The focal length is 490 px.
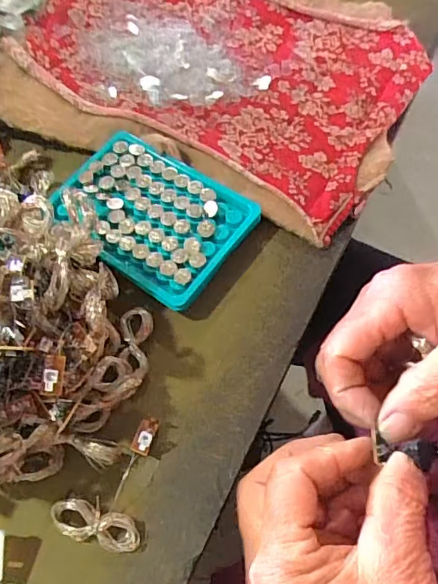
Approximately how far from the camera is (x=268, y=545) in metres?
0.205

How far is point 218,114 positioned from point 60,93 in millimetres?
129

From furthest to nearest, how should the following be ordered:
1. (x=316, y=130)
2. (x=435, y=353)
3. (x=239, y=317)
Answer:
1. (x=316, y=130)
2. (x=239, y=317)
3. (x=435, y=353)

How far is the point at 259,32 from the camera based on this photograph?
434 millimetres

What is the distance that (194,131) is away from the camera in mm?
386

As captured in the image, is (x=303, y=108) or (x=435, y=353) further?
(x=303, y=108)

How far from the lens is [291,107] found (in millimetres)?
399

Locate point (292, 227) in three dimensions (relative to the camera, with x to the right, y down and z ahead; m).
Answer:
(0.050, -0.044, 0.347)

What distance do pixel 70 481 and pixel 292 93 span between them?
33.1cm

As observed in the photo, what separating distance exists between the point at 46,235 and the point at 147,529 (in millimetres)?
179

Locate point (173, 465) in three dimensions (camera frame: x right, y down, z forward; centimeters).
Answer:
(-2.7, 10.2, 28.1)

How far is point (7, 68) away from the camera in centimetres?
40.1

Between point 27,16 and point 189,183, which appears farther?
point 27,16

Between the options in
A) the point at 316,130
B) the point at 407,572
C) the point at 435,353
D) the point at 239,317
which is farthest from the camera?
the point at 316,130

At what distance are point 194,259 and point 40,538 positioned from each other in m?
0.191

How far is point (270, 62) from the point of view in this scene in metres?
0.424

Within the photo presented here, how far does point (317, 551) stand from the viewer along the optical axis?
0.659 ft

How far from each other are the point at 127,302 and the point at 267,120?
0.183 metres

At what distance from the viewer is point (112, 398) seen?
0.924ft

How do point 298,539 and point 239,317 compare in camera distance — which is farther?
point 239,317

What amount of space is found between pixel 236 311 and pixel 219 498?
119 mm

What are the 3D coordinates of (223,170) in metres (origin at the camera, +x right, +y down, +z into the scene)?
(0.003, -0.087, 0.366)

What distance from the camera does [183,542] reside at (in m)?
0.261
